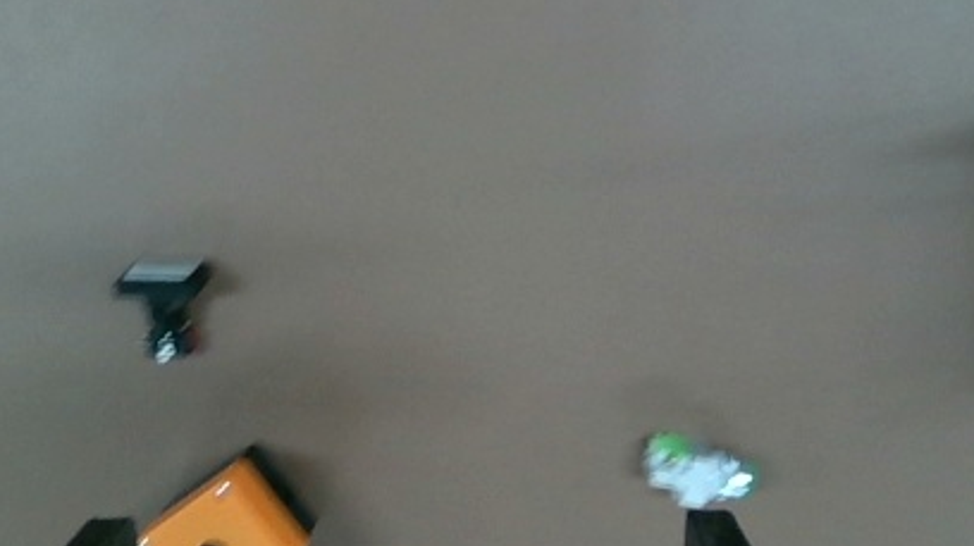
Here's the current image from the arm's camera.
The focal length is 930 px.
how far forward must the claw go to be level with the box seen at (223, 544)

about 37.6cm

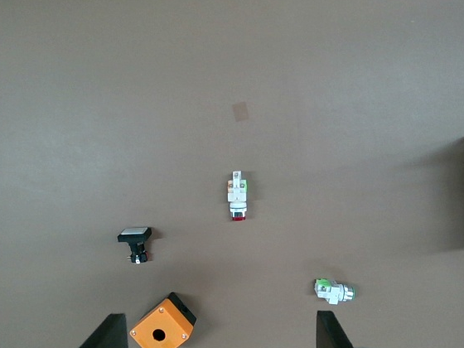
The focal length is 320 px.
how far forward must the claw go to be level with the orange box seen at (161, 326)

about 34.7cm

